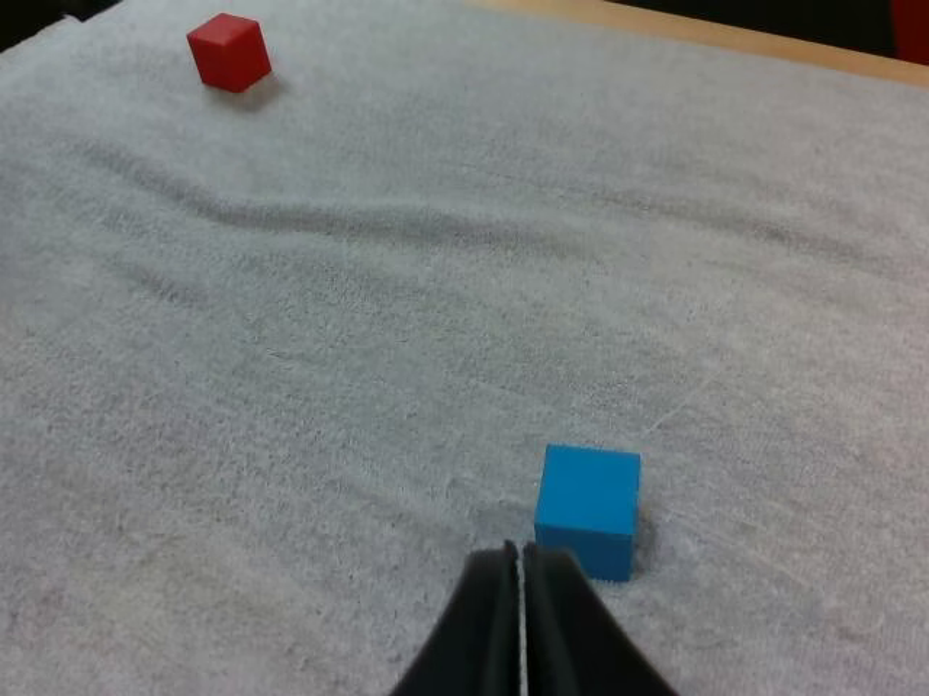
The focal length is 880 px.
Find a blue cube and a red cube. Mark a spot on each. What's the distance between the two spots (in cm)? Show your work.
Blue cube: pixel (587, 506), depth ≈ 35.8 cm
Red cube: pixel (231, 50), depth ≈ 63.6 cm
Gap in the image plane ≈ 35.7 cm
Depth gap = 63.6 − 35.8 = 27.8 cm
Distance = √(gap in the image plane² + depth gap²) = √(35.7² + 27.8²) = 45.2 cm
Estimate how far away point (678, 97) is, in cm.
60.2
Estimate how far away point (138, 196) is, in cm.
57.5
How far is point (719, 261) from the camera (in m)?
0.491
